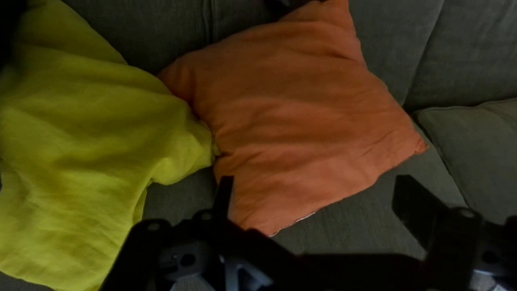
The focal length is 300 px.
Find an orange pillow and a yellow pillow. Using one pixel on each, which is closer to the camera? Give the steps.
Orange pillow: at (291, 108), depth: about 47.8 cm
Yellow pillow: at (85, 149), depth: about 35.9 cm
Compare the depths: 35.9 < 47.8
Closer to the camera: yellow pillow
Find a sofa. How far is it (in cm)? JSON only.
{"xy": [464, 61], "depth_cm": 82.3}
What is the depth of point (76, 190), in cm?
35.0
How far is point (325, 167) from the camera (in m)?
0.48
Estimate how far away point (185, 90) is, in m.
0.54
